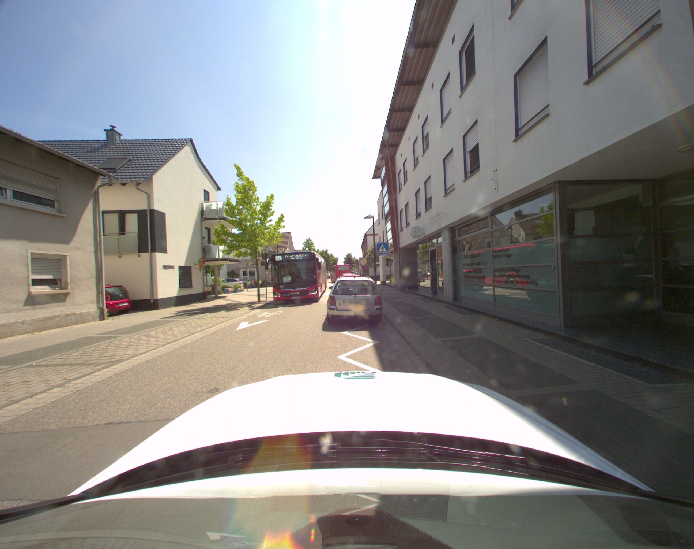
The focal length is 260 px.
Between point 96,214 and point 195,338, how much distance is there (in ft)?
27.7

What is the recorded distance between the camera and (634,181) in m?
5.61

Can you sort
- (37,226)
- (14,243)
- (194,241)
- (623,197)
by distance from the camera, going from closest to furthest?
(623,197), (14,243), (37,226), (194,241)

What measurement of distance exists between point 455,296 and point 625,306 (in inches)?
212

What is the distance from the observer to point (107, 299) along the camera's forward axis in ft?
38.3

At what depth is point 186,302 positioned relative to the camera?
655 inches

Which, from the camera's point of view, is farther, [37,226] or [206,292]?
[206,292]

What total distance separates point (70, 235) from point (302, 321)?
936 centimetres

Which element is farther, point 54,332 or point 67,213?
point 67,213

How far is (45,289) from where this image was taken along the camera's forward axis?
351 inches

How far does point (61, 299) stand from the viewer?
9216 millimetres

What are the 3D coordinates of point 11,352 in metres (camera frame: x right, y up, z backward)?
(-8.10, -1.85, -6.18)

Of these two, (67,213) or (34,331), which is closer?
(34,331)

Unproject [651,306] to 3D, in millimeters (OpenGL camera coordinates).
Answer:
(6469, -714, -5604)

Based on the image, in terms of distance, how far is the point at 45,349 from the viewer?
6317 mm

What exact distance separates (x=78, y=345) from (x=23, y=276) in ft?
13.6

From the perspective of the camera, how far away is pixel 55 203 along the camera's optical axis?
9.27 m

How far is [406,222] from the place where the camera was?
1728 cm

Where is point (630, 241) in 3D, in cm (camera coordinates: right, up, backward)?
(599, 66, -559)

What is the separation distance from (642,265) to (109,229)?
2119cm

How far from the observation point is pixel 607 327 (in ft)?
17.2

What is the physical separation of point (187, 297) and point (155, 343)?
11417mm

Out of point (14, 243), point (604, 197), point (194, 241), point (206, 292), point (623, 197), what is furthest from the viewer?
point (206, 292)
